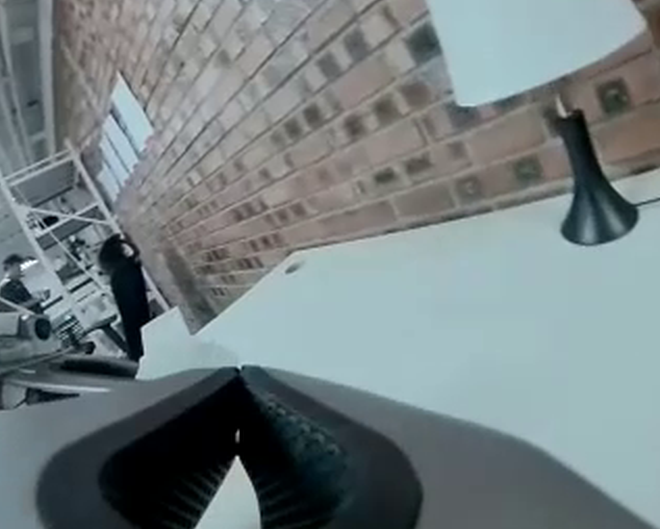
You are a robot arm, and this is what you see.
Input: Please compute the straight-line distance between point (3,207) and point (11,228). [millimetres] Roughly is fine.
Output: Approx. 328mm
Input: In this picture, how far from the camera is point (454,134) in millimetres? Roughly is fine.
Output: Approx. 491mm
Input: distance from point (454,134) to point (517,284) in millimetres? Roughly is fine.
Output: Approx. 265mm
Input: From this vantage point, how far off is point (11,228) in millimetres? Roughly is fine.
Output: Approx. 2841mm
